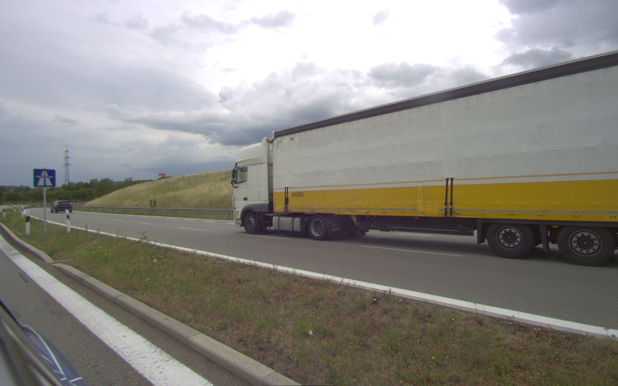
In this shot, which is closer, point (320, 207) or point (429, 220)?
point (429, 220)

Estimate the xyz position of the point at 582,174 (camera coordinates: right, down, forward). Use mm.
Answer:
(5459, -339, 6311)

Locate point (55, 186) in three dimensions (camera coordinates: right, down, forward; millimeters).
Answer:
(-11650, -258, 15017)

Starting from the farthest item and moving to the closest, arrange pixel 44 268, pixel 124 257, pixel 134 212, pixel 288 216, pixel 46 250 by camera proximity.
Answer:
pixel 134 212 → pixel 288 216 → pixel 46 250 → pixel 124 257 → pixel 44 268

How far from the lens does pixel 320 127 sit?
35.7ft

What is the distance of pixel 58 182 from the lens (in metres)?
15.1

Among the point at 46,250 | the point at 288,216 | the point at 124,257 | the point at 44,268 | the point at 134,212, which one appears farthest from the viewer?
the point at 134,212

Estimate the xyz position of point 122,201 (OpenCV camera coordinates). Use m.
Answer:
(-28.95, 1.49, 51.12)

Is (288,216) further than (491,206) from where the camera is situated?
Yes

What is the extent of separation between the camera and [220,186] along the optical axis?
44835 millimetres

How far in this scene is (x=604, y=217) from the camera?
6.13 metres

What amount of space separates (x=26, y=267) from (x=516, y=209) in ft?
36.2

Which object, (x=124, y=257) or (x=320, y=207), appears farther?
(x=320, y=207)

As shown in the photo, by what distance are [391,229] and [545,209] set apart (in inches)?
142

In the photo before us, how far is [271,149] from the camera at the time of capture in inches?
503

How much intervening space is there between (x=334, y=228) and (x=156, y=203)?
1358 inches

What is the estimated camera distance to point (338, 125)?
10386 millimetres

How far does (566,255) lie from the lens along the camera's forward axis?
6537 mm

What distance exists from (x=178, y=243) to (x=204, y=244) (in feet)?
4.44

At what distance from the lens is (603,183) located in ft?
20.1

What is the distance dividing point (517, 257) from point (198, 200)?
33.5m

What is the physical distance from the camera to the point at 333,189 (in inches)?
415

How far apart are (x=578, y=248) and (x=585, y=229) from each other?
0.60 m
